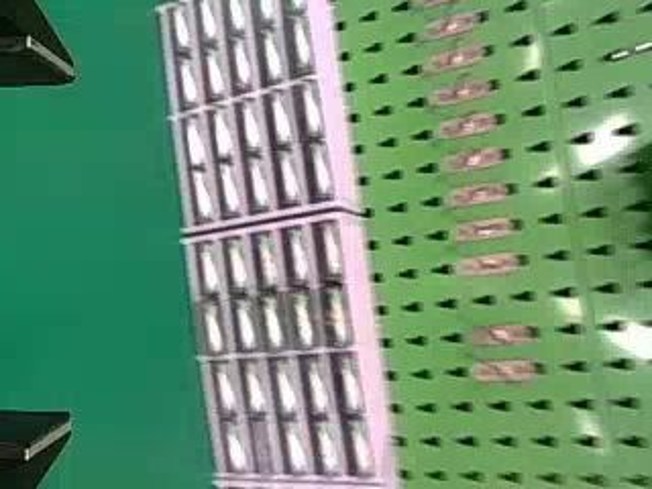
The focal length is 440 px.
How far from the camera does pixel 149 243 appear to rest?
534 mm

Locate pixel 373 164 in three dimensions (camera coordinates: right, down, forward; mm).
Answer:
(71, -123, 682)

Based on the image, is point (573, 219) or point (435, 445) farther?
point (435, 445)

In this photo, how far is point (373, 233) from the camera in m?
0.680

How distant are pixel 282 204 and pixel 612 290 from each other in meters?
0.449

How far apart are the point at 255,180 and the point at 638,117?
19.57 inches

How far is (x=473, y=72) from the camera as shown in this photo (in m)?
0.647

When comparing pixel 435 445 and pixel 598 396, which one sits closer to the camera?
pixel 598 396

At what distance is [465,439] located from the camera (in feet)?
2.140

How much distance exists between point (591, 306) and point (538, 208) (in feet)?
0.476

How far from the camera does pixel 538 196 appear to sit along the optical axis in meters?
0.624

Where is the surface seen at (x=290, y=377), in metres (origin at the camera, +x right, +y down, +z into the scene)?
(-0.046, 0.168, 0.550)

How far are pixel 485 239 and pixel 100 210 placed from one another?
506 mm

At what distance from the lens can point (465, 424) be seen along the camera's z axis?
25.45 inches

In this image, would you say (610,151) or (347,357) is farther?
(610,151)

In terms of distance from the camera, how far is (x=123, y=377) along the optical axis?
18.14 inches

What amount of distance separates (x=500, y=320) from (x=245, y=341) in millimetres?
354

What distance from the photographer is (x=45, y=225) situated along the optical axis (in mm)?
429

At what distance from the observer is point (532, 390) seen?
2.049 feet

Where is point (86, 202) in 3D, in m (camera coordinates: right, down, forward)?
(-0.266, -0.046, 0.466)

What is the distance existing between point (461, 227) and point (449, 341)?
166 mm
